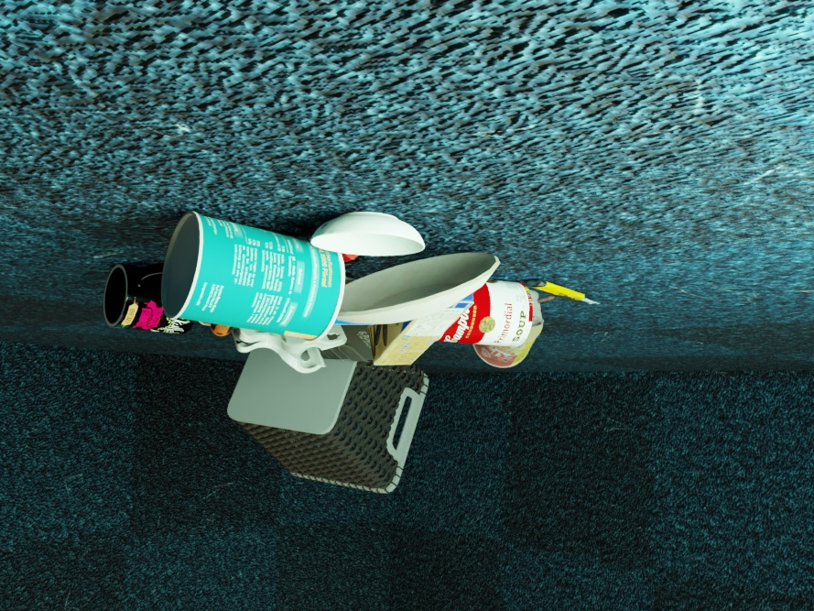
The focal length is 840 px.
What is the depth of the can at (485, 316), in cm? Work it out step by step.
Opposite edges: (446, 329), (530, 329)
True size ≈ 10.9 cm
Size in pixels = 530 - 446 = 84 px
Distance = focal length × true size / size in pixels = 840 × 10.9 / 84 = 109.0 cm
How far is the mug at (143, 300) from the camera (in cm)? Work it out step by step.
Opposite edges: (106, 322), (191, 322)
True size ≈ 11.1 cm
Size in pixels = 191 - 106 = 85 px
Distance = focal length × true size / size in pixels = 840 × 11.1 / 85 = 109.7 cm
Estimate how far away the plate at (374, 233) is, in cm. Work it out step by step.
Opposite edges: (310, 239), (422, 237)
True size ≈ 10.2 cm
Size in pixels = √((422 - 310)² + (239 - 237)²) = 112 px
Distance = focal length × true size / size in pixels = 840 × 10.2 / 112 = 76.5 cm
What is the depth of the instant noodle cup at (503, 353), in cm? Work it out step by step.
Opposite edges: (475, 351), (542, 327)
True size ≈ 11.3 cm
Size in pixels = √((542 - 475)² + (351 - 327)²) = 71 px
Distance = focal length × true size / size in pixels = 840 × 11.3 / 71 = 133.7 cm
